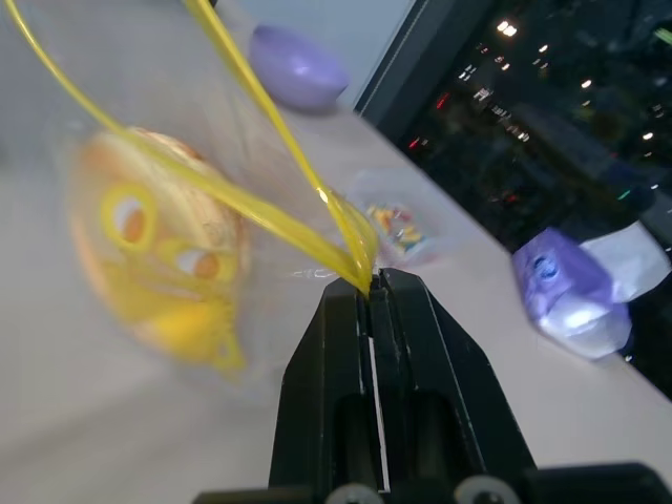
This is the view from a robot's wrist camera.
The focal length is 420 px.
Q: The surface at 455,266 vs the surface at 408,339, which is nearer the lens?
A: The surface at 408,339.
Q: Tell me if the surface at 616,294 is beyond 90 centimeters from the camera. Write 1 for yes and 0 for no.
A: 0
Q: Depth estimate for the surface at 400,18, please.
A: Roughly 69.7 centimeters.
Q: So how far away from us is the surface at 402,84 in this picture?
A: 73.3 centimeters from the camera.
